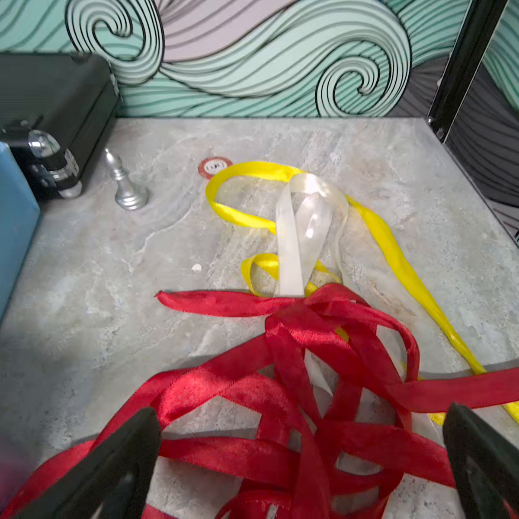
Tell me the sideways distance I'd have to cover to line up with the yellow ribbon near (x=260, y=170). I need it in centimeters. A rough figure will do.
left 4
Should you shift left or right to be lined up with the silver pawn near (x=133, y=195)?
left
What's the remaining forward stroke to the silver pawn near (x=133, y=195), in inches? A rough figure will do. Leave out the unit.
9
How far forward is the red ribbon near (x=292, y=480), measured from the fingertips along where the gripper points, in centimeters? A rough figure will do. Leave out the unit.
3
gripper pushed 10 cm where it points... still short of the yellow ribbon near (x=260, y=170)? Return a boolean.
true
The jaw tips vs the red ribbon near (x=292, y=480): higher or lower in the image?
higher
